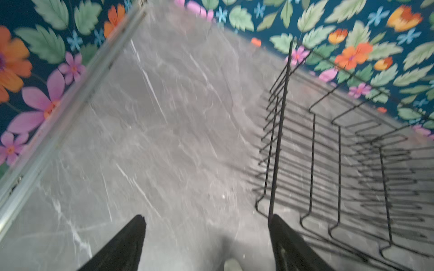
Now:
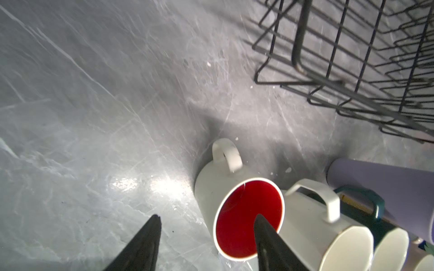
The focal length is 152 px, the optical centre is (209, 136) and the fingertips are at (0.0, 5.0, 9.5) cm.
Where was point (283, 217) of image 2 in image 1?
out of view
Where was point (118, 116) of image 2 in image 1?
[161, 233]
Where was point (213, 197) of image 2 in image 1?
out of view
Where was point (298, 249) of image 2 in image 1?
out of view
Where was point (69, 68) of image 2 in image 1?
[141, 200]
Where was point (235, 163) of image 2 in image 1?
out of view
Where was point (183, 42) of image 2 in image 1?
[208, 183]
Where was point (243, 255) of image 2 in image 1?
out of view
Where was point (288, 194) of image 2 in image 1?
out of view
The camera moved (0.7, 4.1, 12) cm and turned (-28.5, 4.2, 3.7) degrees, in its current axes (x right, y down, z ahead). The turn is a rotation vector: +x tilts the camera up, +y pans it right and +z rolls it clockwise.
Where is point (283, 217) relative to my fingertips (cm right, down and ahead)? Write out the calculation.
Match in image 1: out of view, so can't triangulate
Estimated depth ~ 16.1 cm
Right of the camera ~ 7.8 cm
Down from the camera ~ 8.1 cm
Offset = (right, down, depth) - fingertips = (7.8, 8.1, 16.1) - (0.0, 5.0, 9.5) = (7.8, 3.1, 6.6) cm
Between the fingers? no
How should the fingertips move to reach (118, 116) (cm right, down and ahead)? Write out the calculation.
Match in image 1: (161, 233)
Lens distortion: small
With the camera's turn undone = (161, 233) rotated by (28.5, -4.2, -3.7) degrees = (160, 150)
Parallax in x = 160 - 118 = 42 px
Pixels from centre = 160 - 209 = -49 px
Depth = (focal length * move right - pixels from centre * move ahead) / parallax = (152 * 0.7 - (-49) * 12) / 42 = (106.4 - (-588)) / 42 = 694.4 / 42 = 16.5 cm
Right of the camera ~ -9.9 cm
Down from the camera ~ -2.0 cm
Offset = (right, down, depth) - fingertips = (-9.9, -2.0, 16.5) - (0.0, 5.0, 9.5) = (-9.9, -7.0, 7.0) cm
Between the fingers? no
